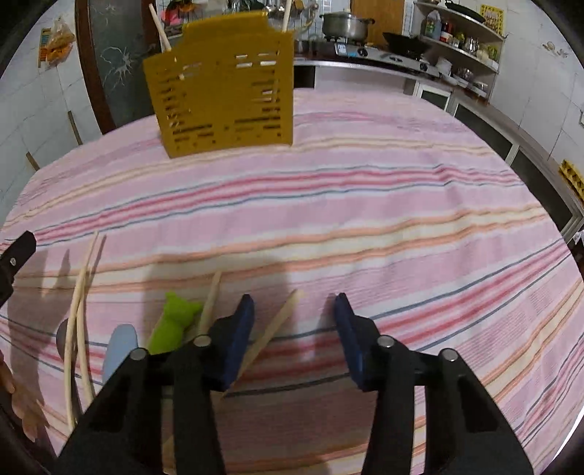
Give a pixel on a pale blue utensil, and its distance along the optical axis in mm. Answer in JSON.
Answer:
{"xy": [118, 350], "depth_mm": 99}

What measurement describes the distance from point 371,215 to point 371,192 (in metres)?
0.028

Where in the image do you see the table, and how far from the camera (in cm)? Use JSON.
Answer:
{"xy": [402, 219], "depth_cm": 16.7}

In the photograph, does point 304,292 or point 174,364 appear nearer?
point 174,364

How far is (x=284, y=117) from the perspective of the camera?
0.215 meters

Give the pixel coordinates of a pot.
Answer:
(345, 26)

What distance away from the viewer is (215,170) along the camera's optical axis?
0.666 ft

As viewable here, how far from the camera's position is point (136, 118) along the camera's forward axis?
115.7cm

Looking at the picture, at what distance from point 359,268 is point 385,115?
11.33 inches

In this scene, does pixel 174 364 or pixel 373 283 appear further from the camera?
pixel 373 283

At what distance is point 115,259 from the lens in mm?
142

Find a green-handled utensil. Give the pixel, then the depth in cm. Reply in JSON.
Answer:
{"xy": [173, 321], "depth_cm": 11.0}

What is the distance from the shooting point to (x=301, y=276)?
0.138 metres

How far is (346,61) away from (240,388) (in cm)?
115.7

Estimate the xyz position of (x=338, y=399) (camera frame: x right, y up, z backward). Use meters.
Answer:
(0.024, -0.082, -0.093)

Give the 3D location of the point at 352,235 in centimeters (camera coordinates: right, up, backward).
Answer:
(4.2, 0.3, -15.7)

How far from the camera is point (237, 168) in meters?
0.203

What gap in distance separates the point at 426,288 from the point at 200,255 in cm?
15.6

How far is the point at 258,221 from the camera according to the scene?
0.164 metres

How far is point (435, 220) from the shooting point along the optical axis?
16.6 cm

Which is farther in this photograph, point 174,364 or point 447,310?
point 447,310
